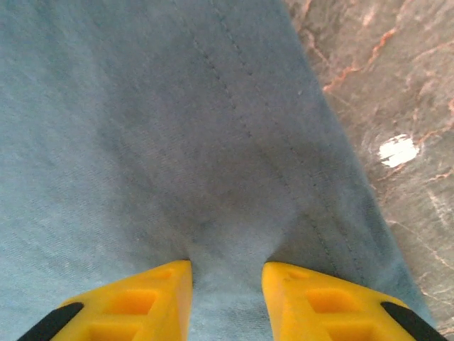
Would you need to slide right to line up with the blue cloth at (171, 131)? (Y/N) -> N
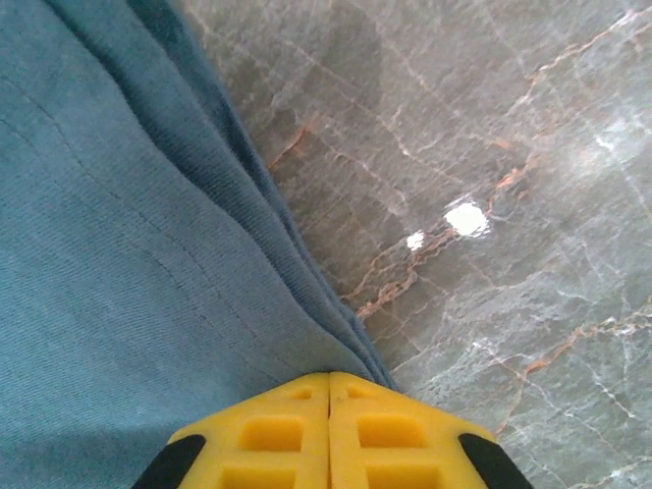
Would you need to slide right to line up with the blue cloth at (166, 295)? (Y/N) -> N
